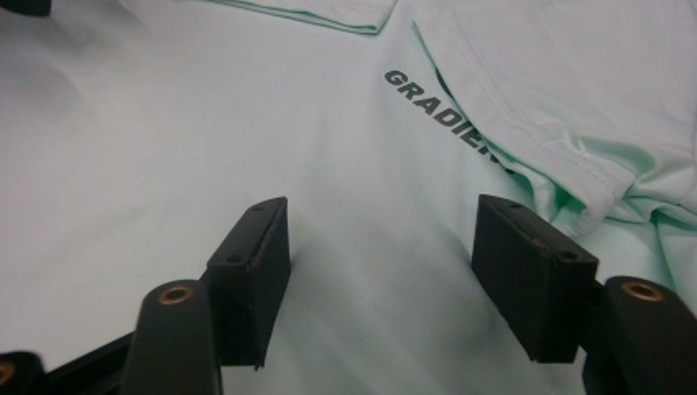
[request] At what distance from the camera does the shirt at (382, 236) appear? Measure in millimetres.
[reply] 111mm
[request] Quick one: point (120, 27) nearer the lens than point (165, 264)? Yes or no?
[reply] no
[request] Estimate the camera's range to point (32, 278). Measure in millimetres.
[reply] 107mm
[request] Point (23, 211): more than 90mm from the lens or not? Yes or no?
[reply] yes
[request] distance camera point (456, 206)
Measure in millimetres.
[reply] 116mm
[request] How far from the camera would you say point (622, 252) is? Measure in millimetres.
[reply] 106mm
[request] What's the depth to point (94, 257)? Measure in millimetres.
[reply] 110mm
